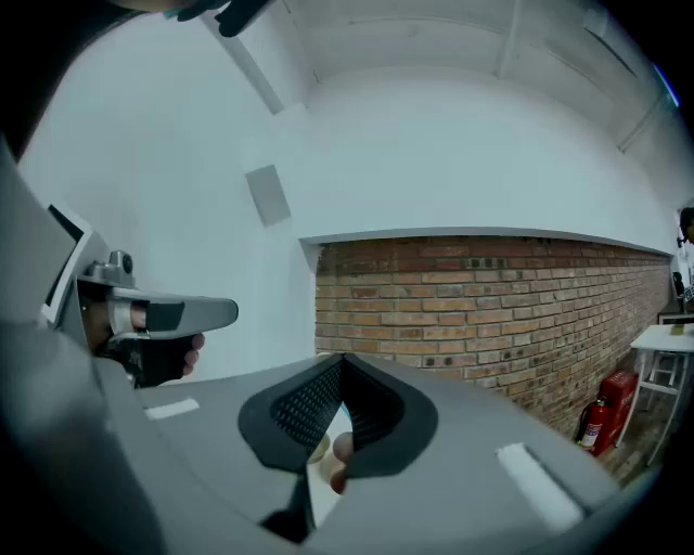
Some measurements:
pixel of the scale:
no scale in view
